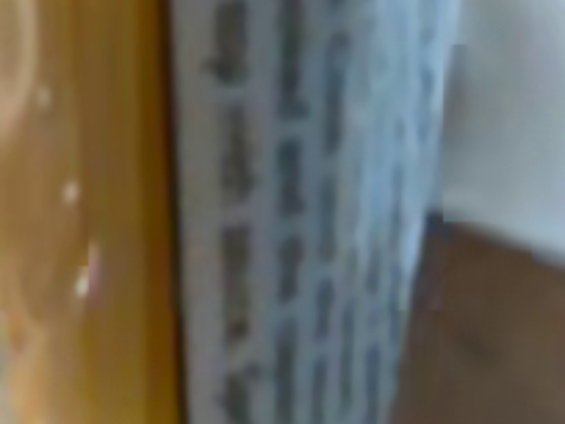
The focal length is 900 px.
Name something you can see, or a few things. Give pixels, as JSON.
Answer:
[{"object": "packet", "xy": [126, 162]}]

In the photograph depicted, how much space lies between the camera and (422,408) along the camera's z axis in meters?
0.571

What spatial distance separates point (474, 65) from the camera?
52.3cm

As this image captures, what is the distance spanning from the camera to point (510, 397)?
585 mm

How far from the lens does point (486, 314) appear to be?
0.610m
